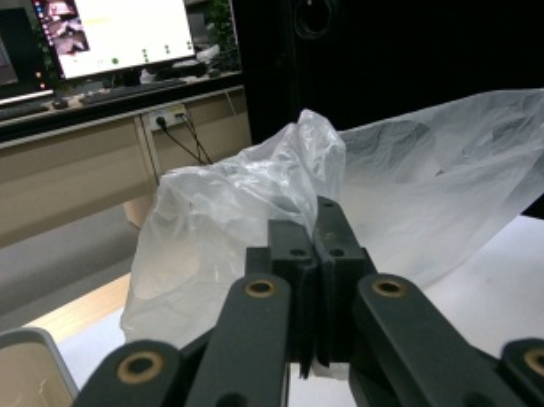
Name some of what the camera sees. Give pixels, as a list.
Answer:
- bag (293, 184)

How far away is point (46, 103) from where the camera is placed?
5.168 feet

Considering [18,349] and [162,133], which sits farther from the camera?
[162,133]

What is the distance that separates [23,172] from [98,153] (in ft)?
0.883

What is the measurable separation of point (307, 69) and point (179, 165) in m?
0.724

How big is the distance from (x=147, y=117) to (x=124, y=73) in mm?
329

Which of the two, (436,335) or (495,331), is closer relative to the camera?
(436,335)

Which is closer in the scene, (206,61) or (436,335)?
(436,335)

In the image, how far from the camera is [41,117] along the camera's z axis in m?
1.221

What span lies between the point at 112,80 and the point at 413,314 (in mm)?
1943

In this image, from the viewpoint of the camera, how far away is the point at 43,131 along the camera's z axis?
122.9 centimetres

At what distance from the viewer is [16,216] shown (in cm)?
138.2

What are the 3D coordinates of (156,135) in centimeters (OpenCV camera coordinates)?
(-49.4, -29.3, 164.3)

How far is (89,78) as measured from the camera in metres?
1.679

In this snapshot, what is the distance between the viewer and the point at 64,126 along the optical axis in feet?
4.163

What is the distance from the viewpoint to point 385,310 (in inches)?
2.66

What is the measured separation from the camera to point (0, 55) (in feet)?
5.010

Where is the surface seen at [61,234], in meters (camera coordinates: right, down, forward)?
(-1.228, 0.181, 2.221)
